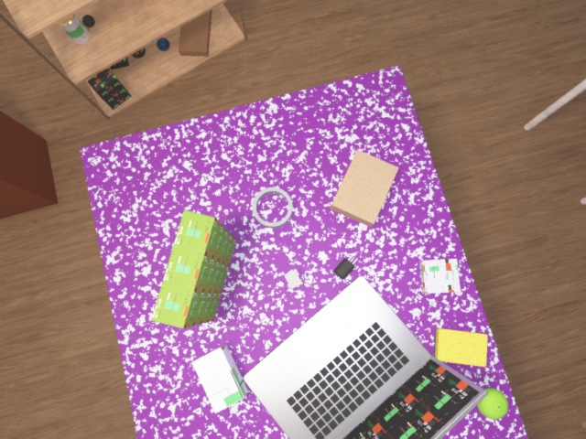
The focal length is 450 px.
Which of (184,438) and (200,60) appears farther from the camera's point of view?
(200,60)

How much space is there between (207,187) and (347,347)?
49.4cm

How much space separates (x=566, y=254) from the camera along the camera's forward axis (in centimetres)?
179.2

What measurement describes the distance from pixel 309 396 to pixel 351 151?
57.4 centimetres

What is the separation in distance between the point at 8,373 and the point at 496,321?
1912mm

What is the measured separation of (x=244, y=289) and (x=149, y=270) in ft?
0.737

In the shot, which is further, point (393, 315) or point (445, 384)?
point (393, 315)

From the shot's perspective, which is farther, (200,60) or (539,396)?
(200,60)

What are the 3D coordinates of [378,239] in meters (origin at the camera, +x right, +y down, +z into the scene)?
(0.201, 0.046, 1.045)

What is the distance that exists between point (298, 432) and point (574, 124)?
5.680ft

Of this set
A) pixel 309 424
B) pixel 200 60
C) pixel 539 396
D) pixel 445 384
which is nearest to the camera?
pixel 445 384

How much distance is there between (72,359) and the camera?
1733 millimetres

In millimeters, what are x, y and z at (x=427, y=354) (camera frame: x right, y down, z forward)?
(297, 299, 987)

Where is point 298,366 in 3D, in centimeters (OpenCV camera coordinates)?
(1.3, 32.5, 98.5)

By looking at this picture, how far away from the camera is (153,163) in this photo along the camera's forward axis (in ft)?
3.547

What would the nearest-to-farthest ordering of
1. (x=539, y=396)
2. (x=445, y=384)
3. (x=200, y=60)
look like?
1. (x=445, y=384)
2. (x=539, y=396)
3. (x=200, y=60)

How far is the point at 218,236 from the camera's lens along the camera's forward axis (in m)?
0.835

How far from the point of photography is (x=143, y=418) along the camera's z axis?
979mm

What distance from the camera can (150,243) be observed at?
104.7 cm

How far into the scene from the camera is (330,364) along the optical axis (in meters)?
0.984

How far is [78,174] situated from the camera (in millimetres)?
1864

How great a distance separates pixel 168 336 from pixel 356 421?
1.500 feet

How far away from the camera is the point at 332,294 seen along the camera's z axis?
3.358 ft
